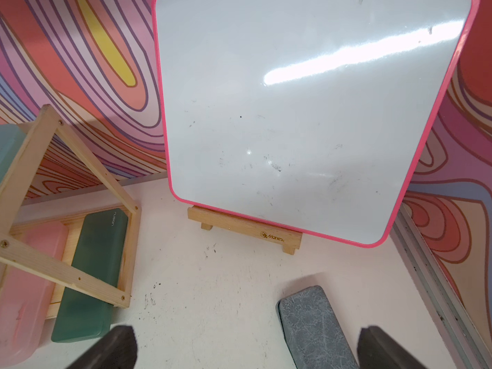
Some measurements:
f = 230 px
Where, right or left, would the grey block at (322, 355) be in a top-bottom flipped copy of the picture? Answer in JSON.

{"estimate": "right"}

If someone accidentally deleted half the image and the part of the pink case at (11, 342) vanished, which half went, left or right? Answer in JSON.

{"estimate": "left"}

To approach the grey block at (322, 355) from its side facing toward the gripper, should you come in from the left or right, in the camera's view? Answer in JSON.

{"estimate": "left"}

